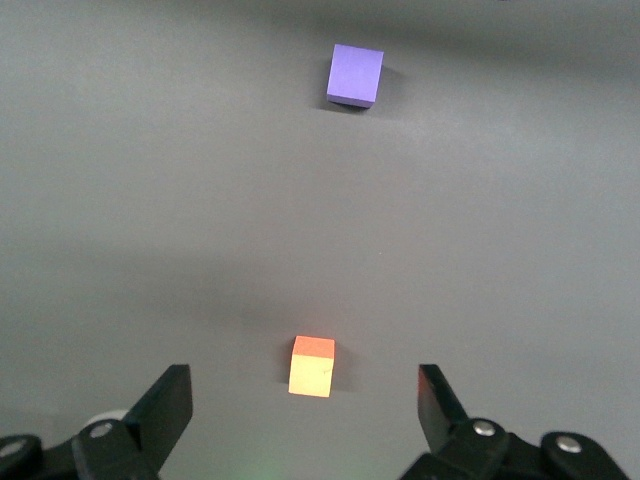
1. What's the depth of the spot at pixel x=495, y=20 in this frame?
about 0.518 meters
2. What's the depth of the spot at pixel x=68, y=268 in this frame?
about 0.602 meters
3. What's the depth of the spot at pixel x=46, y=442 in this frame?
about 0.664 meters
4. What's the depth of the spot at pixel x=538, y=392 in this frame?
about 0.620 meters
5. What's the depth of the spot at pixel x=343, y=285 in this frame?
about 0.595 meters
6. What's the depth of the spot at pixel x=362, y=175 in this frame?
about 0.563 meters
